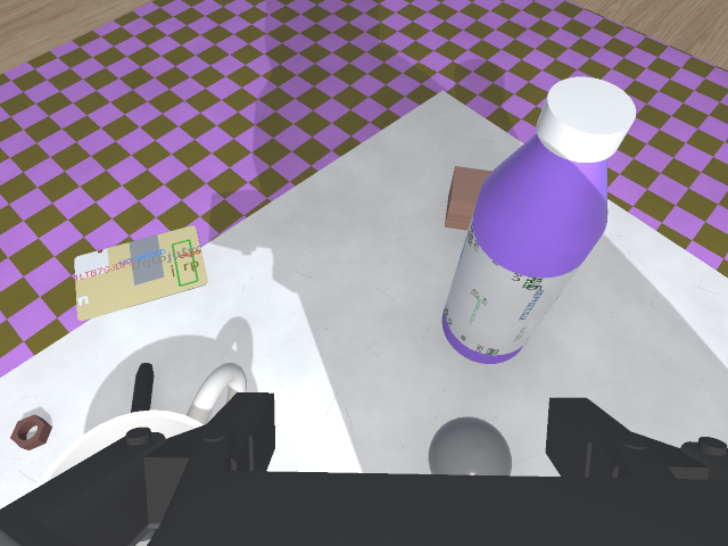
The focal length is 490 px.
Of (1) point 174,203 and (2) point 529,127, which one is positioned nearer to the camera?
(1) point 174,203

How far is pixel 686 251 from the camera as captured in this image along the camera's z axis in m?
0.35

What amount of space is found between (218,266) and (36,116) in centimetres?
24.0

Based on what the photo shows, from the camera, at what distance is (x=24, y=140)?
1.342 feet

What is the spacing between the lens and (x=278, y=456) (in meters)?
0.28

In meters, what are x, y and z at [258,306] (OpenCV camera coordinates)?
(-0.071, 0.023, 0.326)

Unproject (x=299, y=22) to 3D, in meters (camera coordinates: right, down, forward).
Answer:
(-0.066, -0.257, 0.498)

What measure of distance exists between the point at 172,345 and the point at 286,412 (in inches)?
3.46

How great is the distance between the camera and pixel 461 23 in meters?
0.50

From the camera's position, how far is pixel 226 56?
0.47 meters

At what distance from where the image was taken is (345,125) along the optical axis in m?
0.42

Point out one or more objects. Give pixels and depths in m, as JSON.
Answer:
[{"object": "card", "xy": [138, 272], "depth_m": 0.339}, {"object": "plug", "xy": [142, 388], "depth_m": 0.287}, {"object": "nut", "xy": [26, 427], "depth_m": 0.281}, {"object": "block", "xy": [463, 196], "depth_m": 0.335}, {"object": "ball", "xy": [469, 449], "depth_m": 0.237}, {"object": "bottle", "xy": [536, 221], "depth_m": 0.193}]

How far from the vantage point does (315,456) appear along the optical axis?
0.28 m

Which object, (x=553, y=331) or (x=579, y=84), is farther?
(x=553, y=331)

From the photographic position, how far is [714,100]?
43.5 cm

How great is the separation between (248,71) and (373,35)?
0.13 meters

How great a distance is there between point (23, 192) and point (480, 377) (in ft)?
1.21

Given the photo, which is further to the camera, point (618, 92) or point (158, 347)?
point (158, 347)
